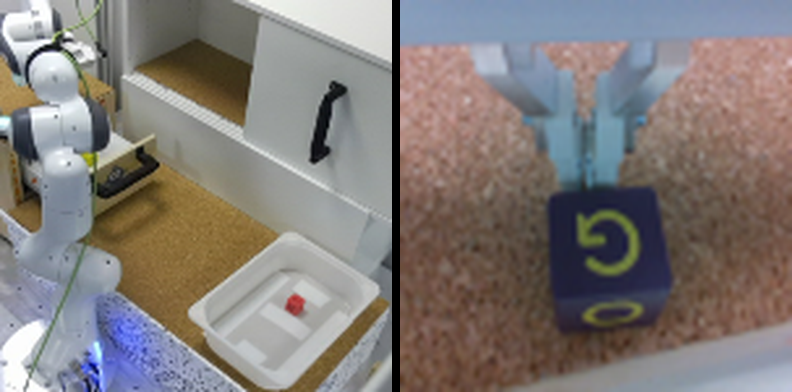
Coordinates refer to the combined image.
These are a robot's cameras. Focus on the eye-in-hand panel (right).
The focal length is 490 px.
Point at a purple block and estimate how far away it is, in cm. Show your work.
Location: (607, 254)
Edges: (551, 259), (663, 259)
Size in pixels = 663 - 551 = 112 px
Real size ≈ 3.3 cm
Depth = focal length * real size / size in pixels = 490 * 3.3 / 112 = 14.4 cm
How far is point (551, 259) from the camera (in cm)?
14.3
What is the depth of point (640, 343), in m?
0.17
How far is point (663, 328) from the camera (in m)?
0.17
